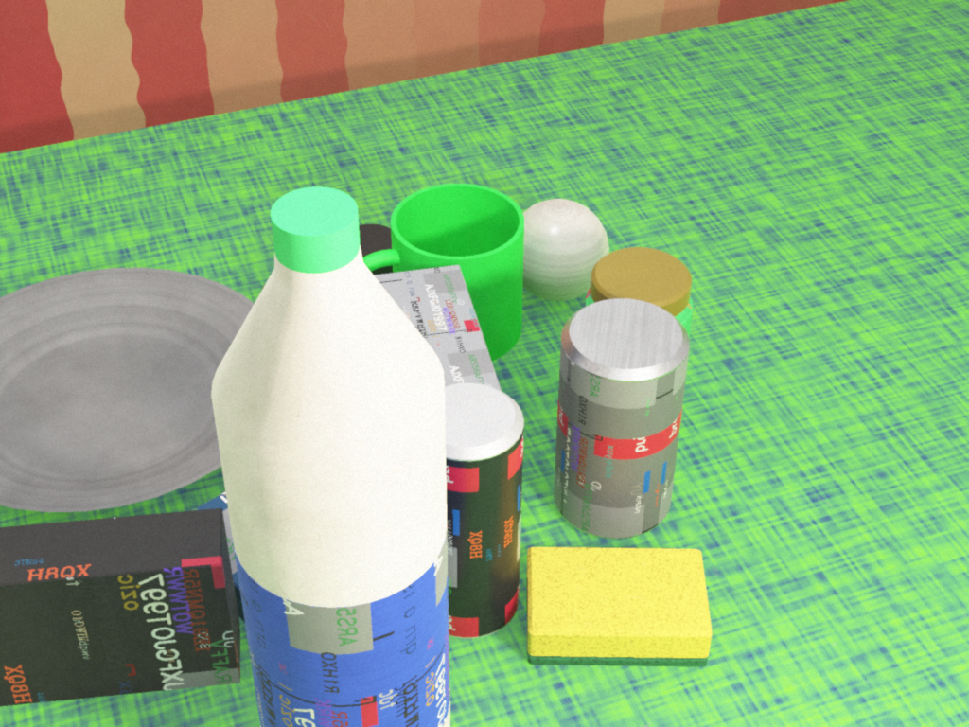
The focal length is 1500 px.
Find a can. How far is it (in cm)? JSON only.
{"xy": [619, 416], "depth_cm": 76.3}
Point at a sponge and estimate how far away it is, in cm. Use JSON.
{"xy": [617, 607], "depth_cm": 75.5}
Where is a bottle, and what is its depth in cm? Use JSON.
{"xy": [336, 485], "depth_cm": 54.4}
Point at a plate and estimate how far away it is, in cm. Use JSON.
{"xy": [111, 386], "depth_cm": 91.6}
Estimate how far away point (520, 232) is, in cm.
90.6
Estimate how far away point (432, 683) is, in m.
0.65
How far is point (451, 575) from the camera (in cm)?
73.8
